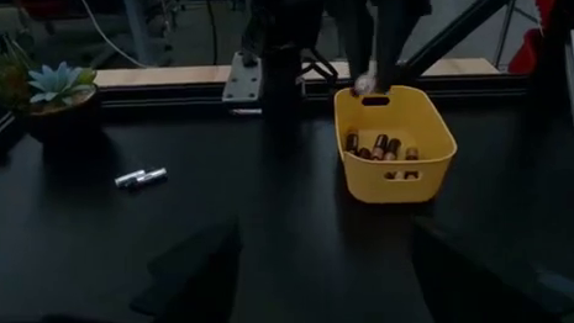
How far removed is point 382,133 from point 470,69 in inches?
11.07

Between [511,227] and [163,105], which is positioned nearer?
[511,227]

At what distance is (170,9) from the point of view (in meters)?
3.223

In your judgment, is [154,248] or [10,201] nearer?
[154,248]

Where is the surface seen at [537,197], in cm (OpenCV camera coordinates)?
(24.9, 3.6, 39.4)

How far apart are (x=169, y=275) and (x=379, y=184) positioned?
319mm

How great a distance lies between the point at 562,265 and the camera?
32.5cm

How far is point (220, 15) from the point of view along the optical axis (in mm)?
3415

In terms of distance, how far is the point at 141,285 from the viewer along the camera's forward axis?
66 mm

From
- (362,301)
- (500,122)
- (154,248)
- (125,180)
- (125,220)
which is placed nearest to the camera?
(362,301)

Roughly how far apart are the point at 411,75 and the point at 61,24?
3.559 meters

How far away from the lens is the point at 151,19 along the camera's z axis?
2.785 m

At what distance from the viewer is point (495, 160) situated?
0.447 meters

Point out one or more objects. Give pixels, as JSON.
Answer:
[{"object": "yellow bin", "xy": [394, 159]}]

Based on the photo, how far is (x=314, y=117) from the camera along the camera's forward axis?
21.25 inches

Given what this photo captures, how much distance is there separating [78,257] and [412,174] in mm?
308

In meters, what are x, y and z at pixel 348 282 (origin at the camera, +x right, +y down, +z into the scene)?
(0.049, 0.097, 0.319)

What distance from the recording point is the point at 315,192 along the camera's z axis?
41.1 cm
